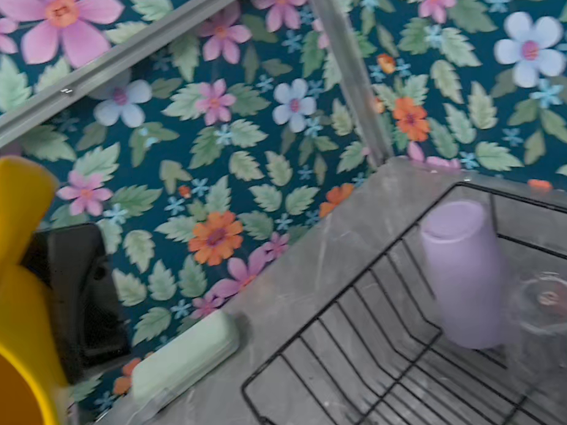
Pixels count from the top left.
To slide the dish rack located at (392, 417) to the horizontal centre of the photo, which way should it move, left or right?
A) left
B) right
=> A
If you stood where the camera is, facing the same way, which way, right or left, would you turn your head to look straight at the lilac tumbler?
A) left
B) right
=> B
